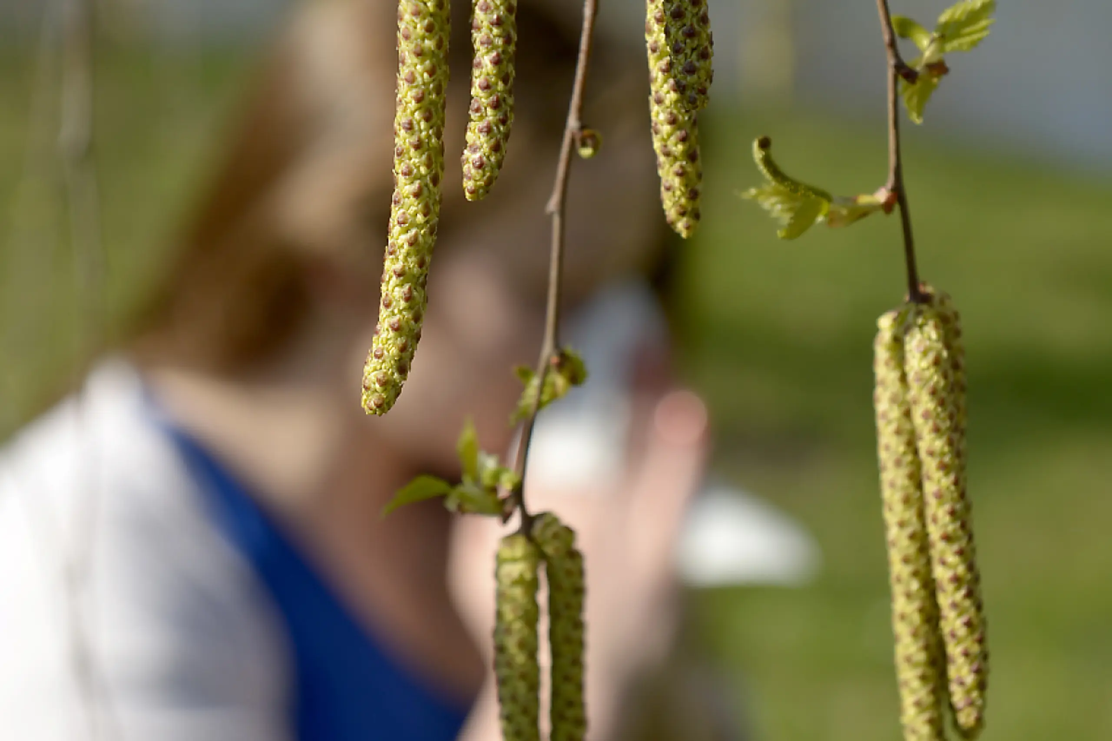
Q: Checking: how far is the small leaf cluster at pixel 805,198 from my camera right now? [centimeters]
A: 24.4 cm
Q: Can you tell how far the yellow-green catkin at pixel 948,512 is from the camera? [centimeters]
A: 25.4 cm
Q: By what amount is pixel 87,214 deeper than pixel 933,61? [centimeters]
A: 9.6 cm
Q: Please tell me the depth of pixel 922,630 as seen from the camera. [centimeters]
A: 26.2 cm
Q: Tell me the distance from the camera to pixel 482,148. [centimeters]
A: 21.5 cm
